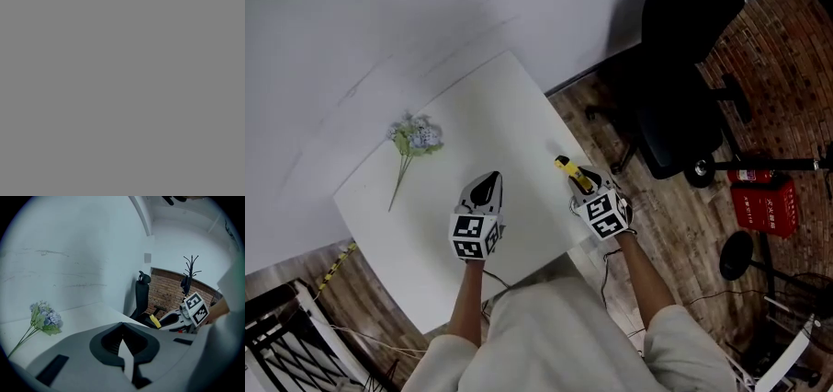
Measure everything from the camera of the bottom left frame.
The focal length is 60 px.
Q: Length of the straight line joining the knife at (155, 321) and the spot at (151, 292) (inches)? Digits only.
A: 54.7
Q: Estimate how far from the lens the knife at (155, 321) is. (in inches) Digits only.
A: 7.4
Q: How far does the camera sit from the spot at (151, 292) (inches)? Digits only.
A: 56.2
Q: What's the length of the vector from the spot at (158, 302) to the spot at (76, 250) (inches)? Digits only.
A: 66.6
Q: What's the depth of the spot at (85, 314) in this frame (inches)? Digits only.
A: 11.1
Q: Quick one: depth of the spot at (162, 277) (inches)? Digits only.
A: 49.1
